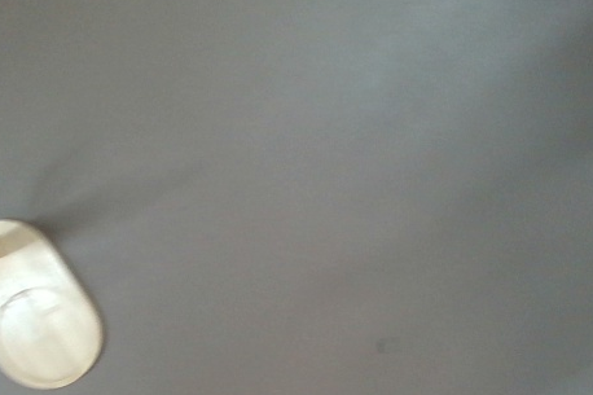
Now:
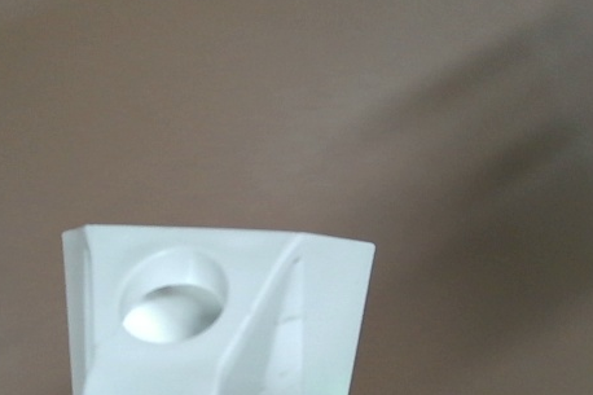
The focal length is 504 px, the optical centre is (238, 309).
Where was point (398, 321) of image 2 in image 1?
[535, 149]
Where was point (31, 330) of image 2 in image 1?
[226, 157]
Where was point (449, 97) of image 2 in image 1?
out of view
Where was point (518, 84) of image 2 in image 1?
out of view
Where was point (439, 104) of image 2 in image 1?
out of view
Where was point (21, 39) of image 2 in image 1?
out of view
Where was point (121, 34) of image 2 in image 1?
out of view
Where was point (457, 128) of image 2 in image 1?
out of view
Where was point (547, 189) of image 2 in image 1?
out of view
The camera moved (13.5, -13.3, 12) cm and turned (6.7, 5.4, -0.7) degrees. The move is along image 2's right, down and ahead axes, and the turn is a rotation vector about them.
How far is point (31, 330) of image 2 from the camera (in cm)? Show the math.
Match in image 1: (226, 157)
Lens distortion: small
With the camera's turn undone = (226, 157) rotated by (-6.7, -5.4, 0.7) degrees = (181, 218)
Parallax in x = 181 - 31 = 150 px
Pixels from centre = 181 - 238 = -57 px
Depth = (focal length * move right - pixels from centre * move ahead) / parallax = (504 * 13.5 - (-57) * 12) / 150 = (6804 - (-684)) / 150 = 7488 / 150 = 49.9 cm
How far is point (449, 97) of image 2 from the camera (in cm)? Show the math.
Match in image 1: out of view, so can't triangulate
Depth ~ 54.6 cm
